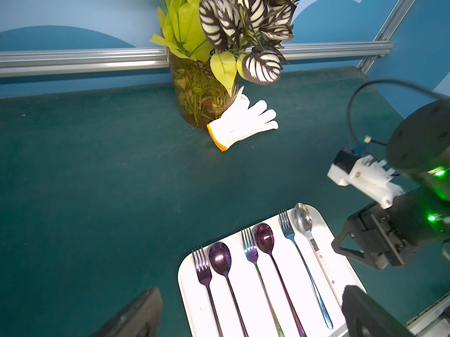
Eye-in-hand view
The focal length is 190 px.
Is 17 centimetres more than the distance from the fingertips to the vase at pixel 203,98?
=> no
Is 19 centimetres more than the distance from the fingertips to the silver spoon at pixel 301,213?
=> no
Is 70 centimetres more than the distance from the fingertips to the white glove at pixel 241,122?
=> yes
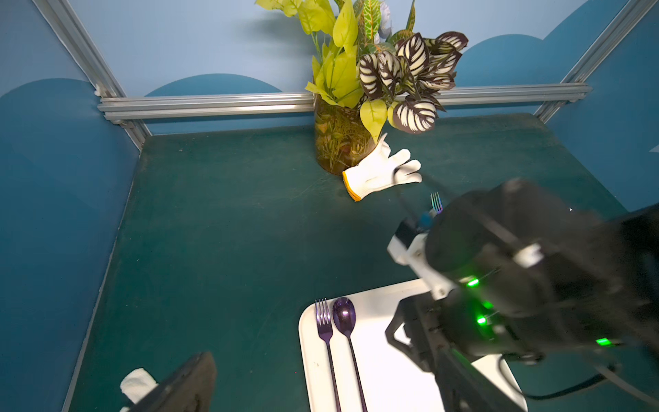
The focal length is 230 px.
Is 60 centimetres more than the distance from the fingertips to the purple fork at pixel 323,315?
=> yes
Is 82 centimetres more than the distance from the fingertips to the white glove at pixel 369,178?
=> yes
Is 40 centimetres more than the distance from the fingertips to the purple spoon at pixel 344,316?
=> yes
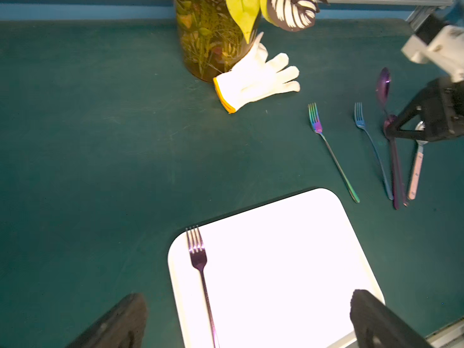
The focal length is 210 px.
Is 20 centimetres more than the distance from the fingertips to the purple fork at pixel 196,248?
=> no
Is 20 centimetres more than the distance from the fingertips to the iridescent fork at pixel 314,120?
=> no
Is 50 centimetres more than the distance from the fingertips to the white plastic tray at pixel 287,266?
=> yes
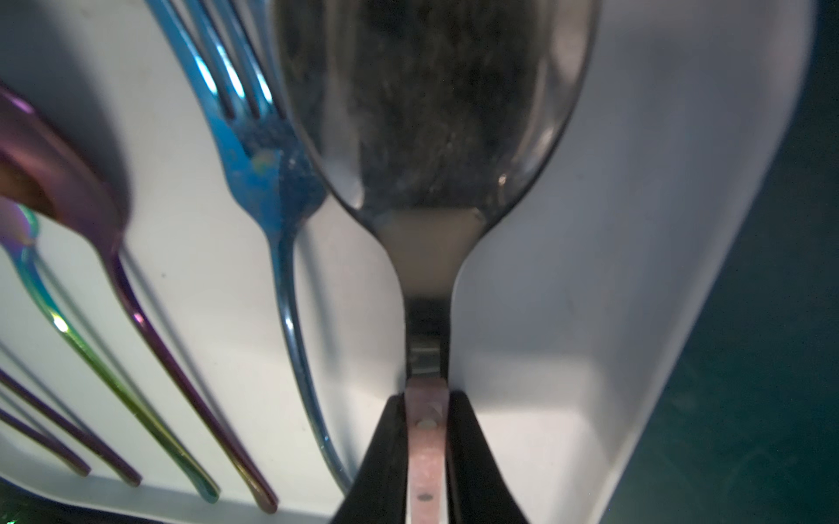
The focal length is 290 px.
Is 4 centimetres more than the distance from the fingertips to the white rectangular tray at pixel 584,284?
=> no
Is 20 centimetres more than the distance from the fingertips to the blue fork at pixel 275,186?
=> yes
